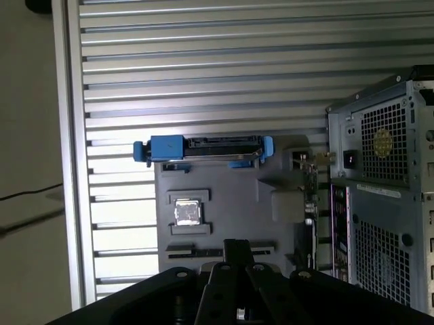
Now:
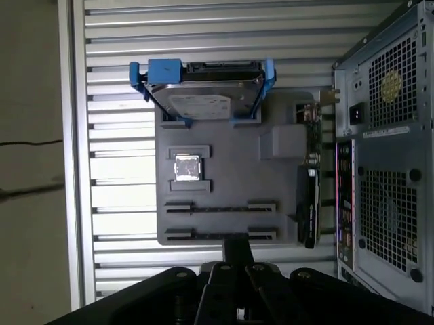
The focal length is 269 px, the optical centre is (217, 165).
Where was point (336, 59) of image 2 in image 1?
[329, 102]
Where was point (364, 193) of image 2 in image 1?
[359, 241]
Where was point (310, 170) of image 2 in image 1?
[307, 220]
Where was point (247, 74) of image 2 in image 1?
[246, 147]
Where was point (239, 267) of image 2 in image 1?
on the gripper
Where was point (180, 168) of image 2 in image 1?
[180, 214]
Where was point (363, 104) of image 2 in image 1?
[357, 152]
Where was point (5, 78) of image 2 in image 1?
out of view
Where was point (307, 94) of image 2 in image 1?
[303, 137]
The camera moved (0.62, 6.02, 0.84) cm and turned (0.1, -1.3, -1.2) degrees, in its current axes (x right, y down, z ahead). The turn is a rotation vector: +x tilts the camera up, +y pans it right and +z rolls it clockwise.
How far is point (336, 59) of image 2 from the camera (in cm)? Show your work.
Same point in image 1: (329, 102)
Lens distortion: small
Without the rotation = (329, 102) rotated by (-0.1, 1.3, 1.2) degrees = (337, 104)
Parallax in y = 104 − 59 = 45 px
Pixels from centre = 104 − 165 = -61 px
Depth = (focal length × move down − pixels from centre × move ahead) / parallax = (269 × 6.02 − (-61) × 0.84) / 45 = (1619.38 − (-51.24)) / 45 = 1670.62 / 45 = 37.1 cm
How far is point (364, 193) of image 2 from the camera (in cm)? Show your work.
Same point in image 1: (359, 241)
Lens distortion: small
Without the rotation = (359, 241) rotated by (-0.1, 1.3, 1.2) degrees = (365, 246)
Parallax in y = 246 − 193 = 53 px
Pixels from centre = 246 − 165 = 81 px
Depth = (focal length × move down − pixels from centre × move ahead) / parallax = (269 × 6.02 − 81 × 0.84) / 53 = (1619.38 − 68.04) / 53 = 1551.34 / 53 = 29.3 cm
